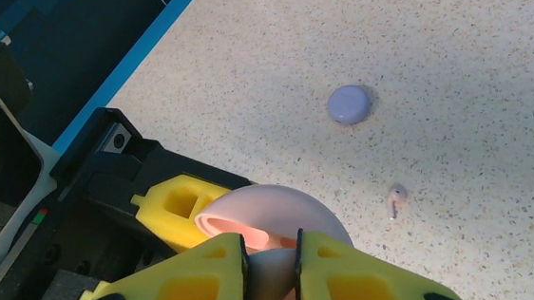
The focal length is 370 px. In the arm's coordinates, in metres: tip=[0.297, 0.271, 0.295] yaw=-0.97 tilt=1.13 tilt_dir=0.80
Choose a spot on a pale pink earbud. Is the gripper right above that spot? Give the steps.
Pale pink earbud: at (266, 275)
Where the gripper would land: (272, 253)
Offset right in the image ≈ 0.003 m
Offset up in the image ≈ -0.007 m
Image right, in the arm's axes = (cos(yaw), sin(yaw)) = (cos(-0.97), sin(-0.97)) = (0.565, -0.825)
Image up, in the arm's axes = (-sin(yaw), cos(yaw)) = (0.825, 0.565)
Move = offset right × image right + offset up × image up = 0.003 × (0.565, -0.825) + (-0.007) × (0.825, 0.565) = (-0.004, -0.006) m
New position = tip + move = (0.297, 0.271) + (-0.004, -0.006) = (0.293, 0.265) m
Distance to move = √((-0.004)² + (-0.006)²) = 0.007 m
Lined up (within 0.02 m)? 0.007 < 0.02, so yes
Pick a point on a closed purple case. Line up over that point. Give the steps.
Closed purple case: at (349, 104)
Where the gripper would land: (272, 253)
Offset right in the image ≈ -0.011 m, after correcting for the viewing angle (in raw pixels, the point is right of the landing spot)
Offset up in the image ≈ 0.235 m
Image right, in the arm's axes = (cos(yaw), sin(yaw)) = (cos(-0.97), sin(-0.97)) = (0.565, -0.825)
Image up, in the arm's axes = (-sin(yaw), cos(yaw)) = (0.825, 0.565)
Move = offset right × image right + offset up × image up = -0.011 × (0.565, -0.825) + 0.235 × (0.825, 0.565) = (0.188, 0.142) m
New position = tip + move = (0.297, 0.271) + (0.188, 0.142) = (0.485, 0.413) m
Distance to move = √(0.188² + 0.142²) = 0.236 m
Lined up before moving (within 0.02 m)? 0.236 ≥ 0.02, so no
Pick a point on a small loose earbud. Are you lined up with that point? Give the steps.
Small loose earbud: at (396, 201)
Where the gripper would land: (272, 253)
Offset right in the image ≈ 0.016 m
Offset up in the image ≈ 0.120 m
Image right, in the arm's axes = (cos(yaw), sin(yaw)) = (cos(-0.97), sin(-0.97)) = (0.565, -0.825)
Image up, in the arm's axes = (-sin(yaw), cos(yaw)) = (0.825, 0.565)
Move = offset right × image right + offset up × image up = 0.016 × (0.565, -0.825) + 0.120 × (0.825, 0.565) = (0.108, 0.055) m
New position = tip + move = (0.297, 0.271) + (0.108, 0.055) = (0.405, 0.326) m
Distance to move = √(0.108² + 0.055²) = 0.121 m
Lined up (within 0.02 m)? 0.121 ≥ 0.02, so no
